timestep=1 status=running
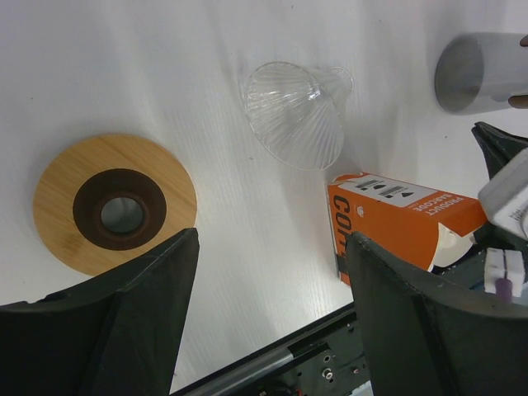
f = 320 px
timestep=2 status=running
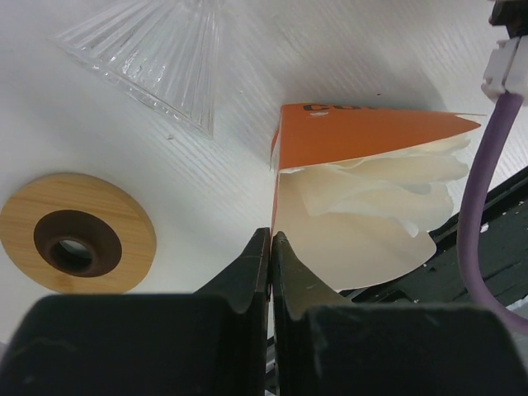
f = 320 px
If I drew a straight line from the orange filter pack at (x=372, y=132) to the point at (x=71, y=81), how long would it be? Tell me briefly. About 8.0 inches apart.
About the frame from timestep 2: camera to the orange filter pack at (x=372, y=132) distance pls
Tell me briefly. Roughly 7.9 inches.
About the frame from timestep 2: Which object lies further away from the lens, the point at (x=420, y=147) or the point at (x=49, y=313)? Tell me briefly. The point at (x=420, y=147) is farther.
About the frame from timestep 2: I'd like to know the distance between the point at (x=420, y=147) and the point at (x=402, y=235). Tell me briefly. ~2.7 inches
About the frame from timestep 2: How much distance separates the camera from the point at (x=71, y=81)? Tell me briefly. Around 8.5 inches.
